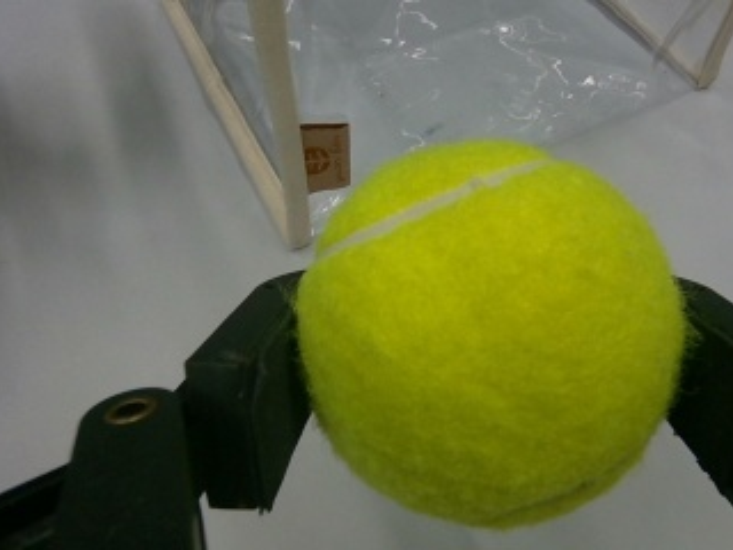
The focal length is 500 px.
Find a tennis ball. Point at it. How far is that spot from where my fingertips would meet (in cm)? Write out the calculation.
Where the fingertips would meet: pixel (475, 303), depth ≈ 11.2 cm
Tennis ball: pixel (489, 308), depth ≈ 6.4 cm
Forward = object depth - fingertip depth = 6.4 - 11.2 = -4.8 cm
Right of the fingertips ≈ -0.2 cm
Down from the fingertips ≈ -0.2 cm
Straight-line distance = √(forward² + right² + down²) = √((-4.8)² + (-0.2)² + (-0.2)²) = 4.8 cm
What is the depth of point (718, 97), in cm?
27.7
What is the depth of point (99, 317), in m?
0.197
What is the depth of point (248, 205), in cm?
22.7
